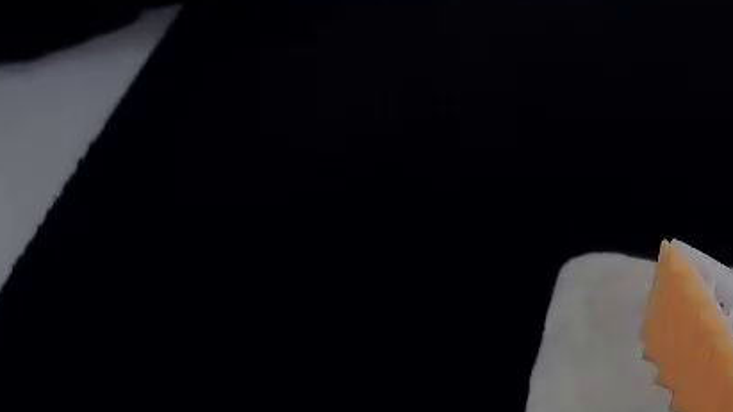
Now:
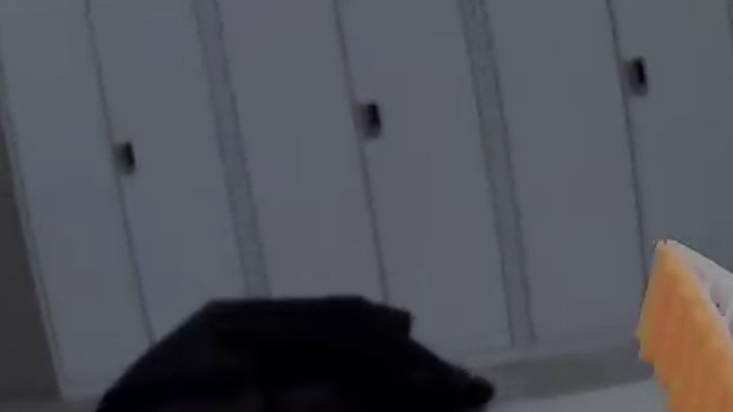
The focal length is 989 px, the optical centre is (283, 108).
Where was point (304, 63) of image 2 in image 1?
out of view
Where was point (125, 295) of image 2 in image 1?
out of view
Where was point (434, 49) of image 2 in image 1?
out of view
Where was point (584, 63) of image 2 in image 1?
out of view
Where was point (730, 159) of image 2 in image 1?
out of view
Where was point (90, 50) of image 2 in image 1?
out of view
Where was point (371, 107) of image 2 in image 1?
out of view
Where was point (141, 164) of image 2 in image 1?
out of view
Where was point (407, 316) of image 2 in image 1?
out of view
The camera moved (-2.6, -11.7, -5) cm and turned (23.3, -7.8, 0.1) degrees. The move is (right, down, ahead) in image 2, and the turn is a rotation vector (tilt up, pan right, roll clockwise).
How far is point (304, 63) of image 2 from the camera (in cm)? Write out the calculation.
In image 1: out of view, so can't triangulate
Estimated depth ~ 372.8 cm
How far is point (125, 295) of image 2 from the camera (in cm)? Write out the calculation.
In image 1: out of view, so can't triangulate
Estimated depth ~ 395.1 cm
